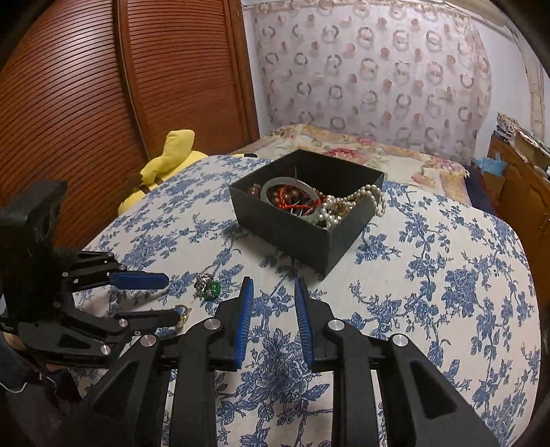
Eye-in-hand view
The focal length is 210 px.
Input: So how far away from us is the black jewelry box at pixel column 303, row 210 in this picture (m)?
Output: approximately 0.253 metres
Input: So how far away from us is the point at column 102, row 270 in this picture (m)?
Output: approximately 0.147 metres
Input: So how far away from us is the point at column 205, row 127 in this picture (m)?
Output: approximately 1.003 metres
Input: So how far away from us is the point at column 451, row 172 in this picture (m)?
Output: approximately 0.844 metres
